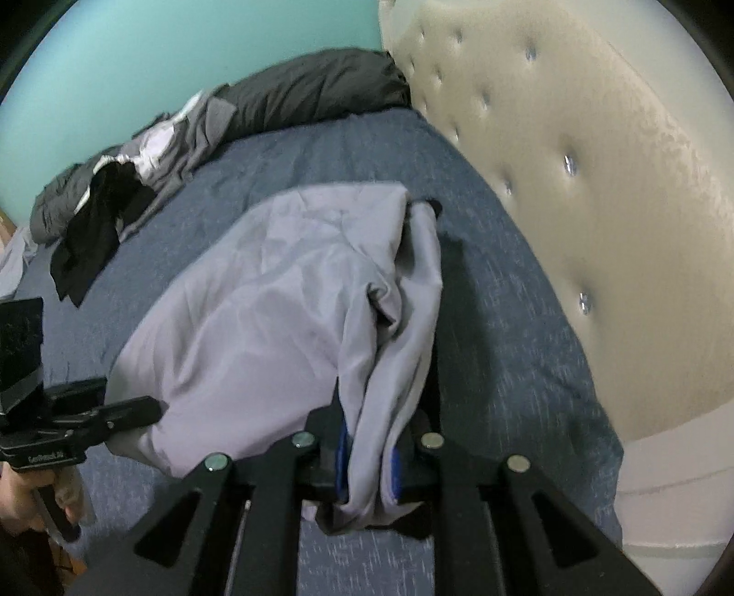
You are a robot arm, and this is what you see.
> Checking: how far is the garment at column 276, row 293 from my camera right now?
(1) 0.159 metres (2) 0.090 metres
1
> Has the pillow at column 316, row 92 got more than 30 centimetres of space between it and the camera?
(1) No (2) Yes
2
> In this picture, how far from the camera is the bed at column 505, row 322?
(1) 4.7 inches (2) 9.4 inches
2
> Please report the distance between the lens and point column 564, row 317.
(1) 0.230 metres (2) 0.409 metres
1
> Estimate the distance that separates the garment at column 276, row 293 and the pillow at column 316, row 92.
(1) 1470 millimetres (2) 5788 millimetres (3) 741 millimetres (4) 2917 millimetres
3
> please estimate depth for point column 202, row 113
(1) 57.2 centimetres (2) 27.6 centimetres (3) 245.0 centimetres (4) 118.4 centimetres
1
